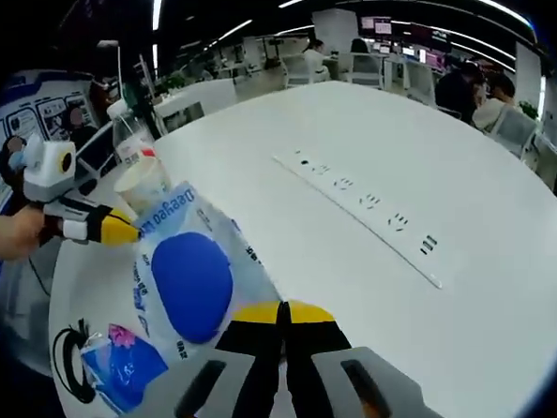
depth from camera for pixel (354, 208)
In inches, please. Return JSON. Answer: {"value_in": 8.1}
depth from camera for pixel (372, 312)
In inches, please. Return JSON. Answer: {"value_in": 5.0}
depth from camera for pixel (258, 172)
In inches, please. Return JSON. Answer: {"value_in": 11.2}
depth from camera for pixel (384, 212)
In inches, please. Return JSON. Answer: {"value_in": 7.7}
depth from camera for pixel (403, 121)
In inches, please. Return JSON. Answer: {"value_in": 14.5}
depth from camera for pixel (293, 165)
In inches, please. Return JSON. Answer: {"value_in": 11.1}
